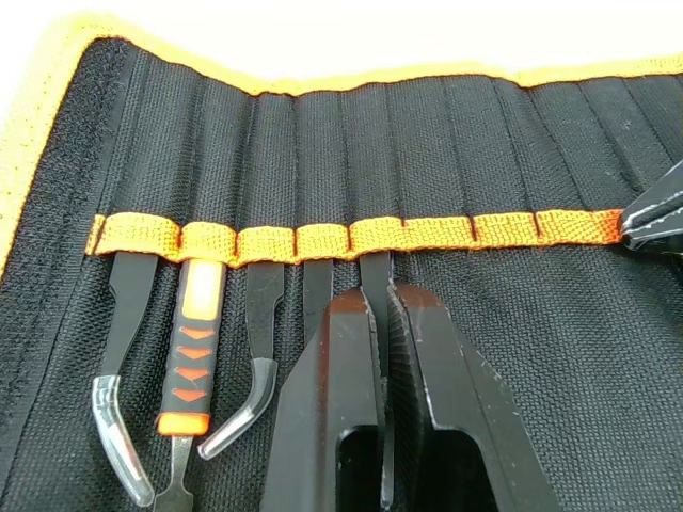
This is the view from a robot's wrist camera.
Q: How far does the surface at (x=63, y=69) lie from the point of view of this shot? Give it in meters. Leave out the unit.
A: 0.110
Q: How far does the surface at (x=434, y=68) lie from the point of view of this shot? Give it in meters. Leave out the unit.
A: 0.141
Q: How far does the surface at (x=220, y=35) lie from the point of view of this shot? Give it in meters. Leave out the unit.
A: 0.163
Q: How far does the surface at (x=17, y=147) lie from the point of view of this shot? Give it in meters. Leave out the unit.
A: 0.101
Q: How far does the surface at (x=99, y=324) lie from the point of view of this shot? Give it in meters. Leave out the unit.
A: 0.088
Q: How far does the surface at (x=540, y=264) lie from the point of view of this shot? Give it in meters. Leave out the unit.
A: 0.102
